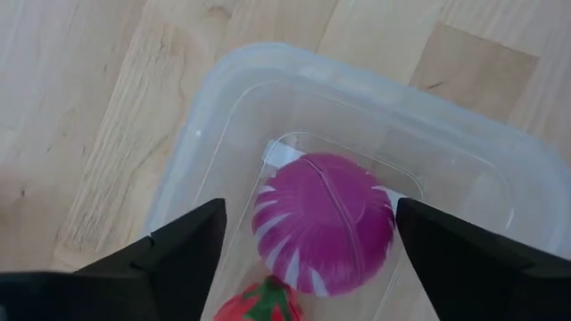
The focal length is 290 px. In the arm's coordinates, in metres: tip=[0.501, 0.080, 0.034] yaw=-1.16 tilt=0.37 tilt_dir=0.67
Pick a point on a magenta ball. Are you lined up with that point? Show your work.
Magenta ball: at (324, 219)
Spot straight below the gripper: (314, 213)
Gap right in the picture ≈ 0.004 m
Gap up in the picture ≈ 0.001 m
Picture right, in the arm's axes = (cos(yaw), sin(yaw)) = (cos(-1.16), sin(-1.16)) = (0.399, -0.917)
Picture up, in the arm's axes = (-sin(yaw), cos(yaw)) = (0.917, 0.399)
Move = gap right × picture right + gap up × picture up = 0.004 × (0.399, -0.917) + 0.001 × (0.917, 0.399) = (0.003, -0.003) m
New position = tip + move = (0.501, 0.080) + (0.003, -0.003) = (0.504, 0.077) m
Length of the move = √(0.003² + (-0.003)²) = 0.004 m
Lined up (within 0.02 m)? 0.004 < 0.02, so yes
